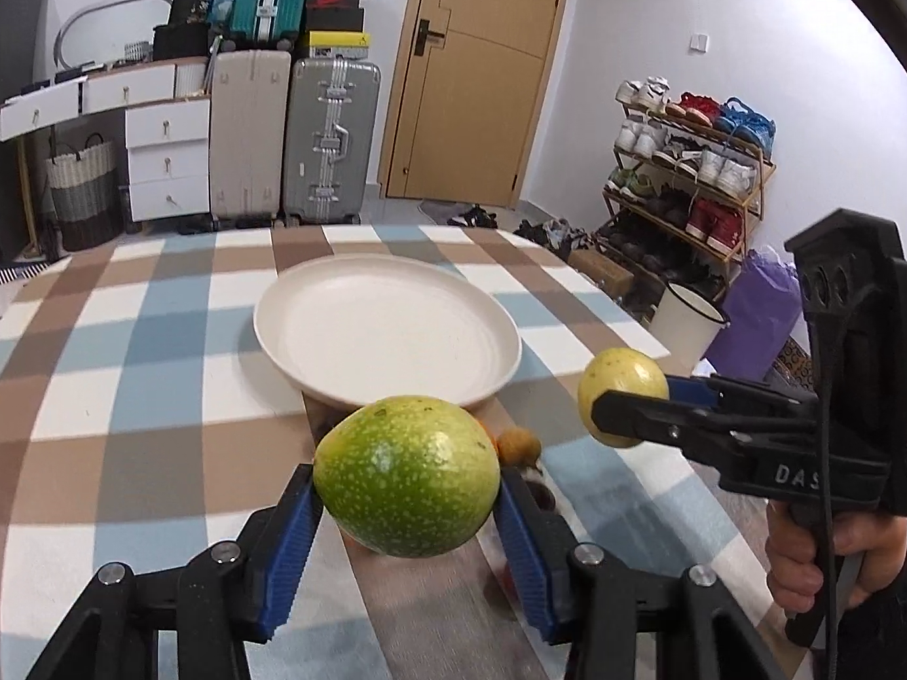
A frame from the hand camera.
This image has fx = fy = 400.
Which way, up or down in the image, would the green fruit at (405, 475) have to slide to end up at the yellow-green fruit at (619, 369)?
up
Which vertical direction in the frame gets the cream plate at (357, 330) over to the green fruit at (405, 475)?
down
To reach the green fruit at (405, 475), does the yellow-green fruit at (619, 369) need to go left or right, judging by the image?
left
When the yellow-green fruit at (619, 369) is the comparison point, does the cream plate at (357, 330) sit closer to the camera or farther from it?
farther
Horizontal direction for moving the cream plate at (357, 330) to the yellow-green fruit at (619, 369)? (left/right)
right
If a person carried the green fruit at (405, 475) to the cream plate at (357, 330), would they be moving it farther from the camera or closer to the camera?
farther
